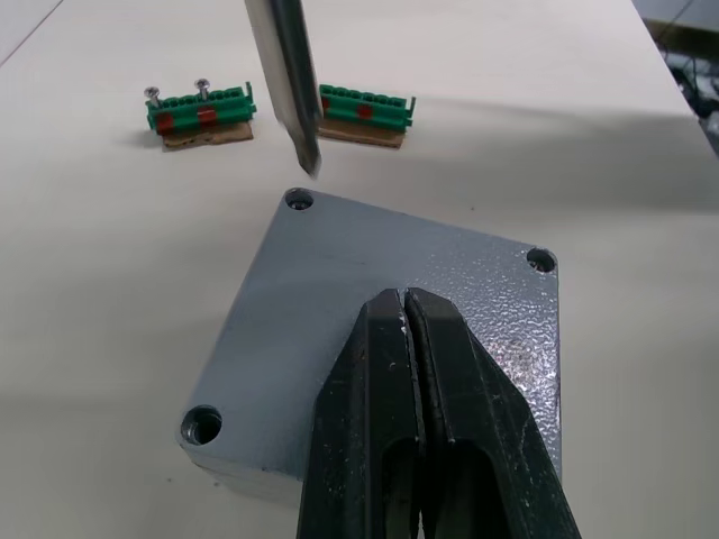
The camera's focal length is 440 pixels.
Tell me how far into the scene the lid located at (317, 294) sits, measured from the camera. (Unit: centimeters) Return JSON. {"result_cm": 9.7}
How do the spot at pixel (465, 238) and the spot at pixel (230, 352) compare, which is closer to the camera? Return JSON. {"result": "spot at pixel (230, 352)"}
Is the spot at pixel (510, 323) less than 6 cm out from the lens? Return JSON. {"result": false}
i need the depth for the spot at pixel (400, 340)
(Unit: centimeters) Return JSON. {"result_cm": 7.7}
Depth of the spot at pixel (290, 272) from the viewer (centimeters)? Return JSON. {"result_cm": 10.1}
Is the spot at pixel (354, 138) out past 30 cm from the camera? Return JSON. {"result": false}
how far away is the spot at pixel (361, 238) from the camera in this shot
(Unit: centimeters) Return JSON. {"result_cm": 10.7}
